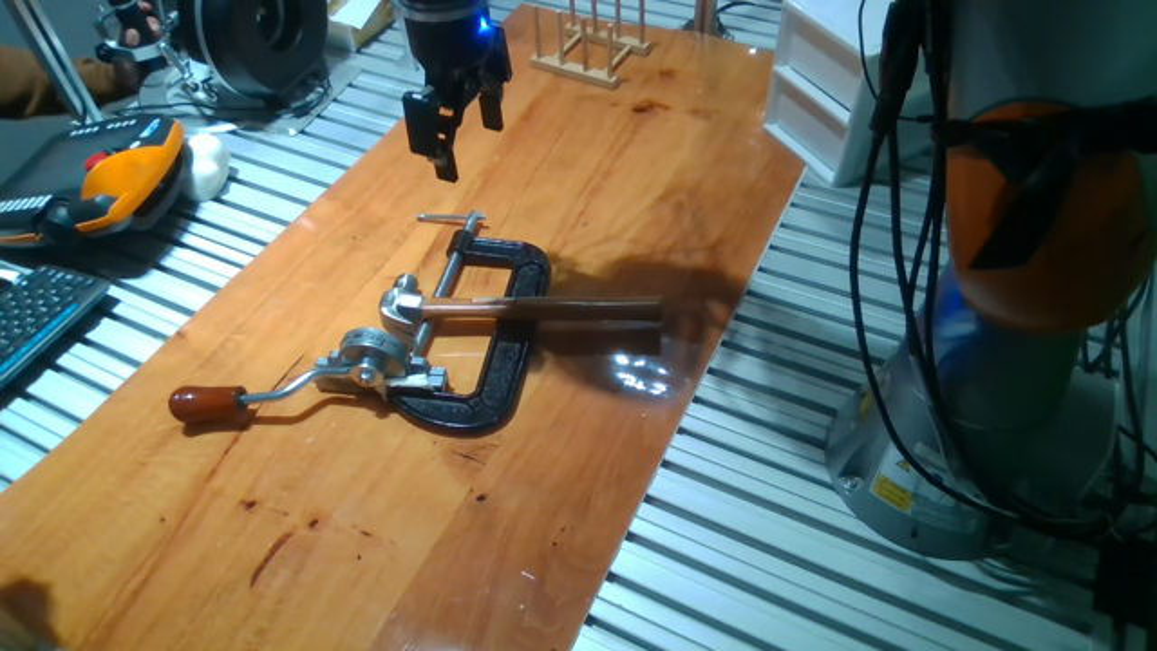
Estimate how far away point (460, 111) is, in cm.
76.6
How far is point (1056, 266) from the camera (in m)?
0.489
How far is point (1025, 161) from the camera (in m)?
0.480
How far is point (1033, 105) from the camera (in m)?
0.470
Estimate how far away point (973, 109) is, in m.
0.495
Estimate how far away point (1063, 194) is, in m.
0.474
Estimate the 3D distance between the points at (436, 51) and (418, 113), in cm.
5.5
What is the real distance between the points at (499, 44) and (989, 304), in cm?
50.7
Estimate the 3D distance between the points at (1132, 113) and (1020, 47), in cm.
6.9
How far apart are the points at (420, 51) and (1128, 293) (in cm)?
56.5
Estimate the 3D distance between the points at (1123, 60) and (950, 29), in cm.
9.5
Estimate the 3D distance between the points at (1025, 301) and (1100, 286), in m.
0.039
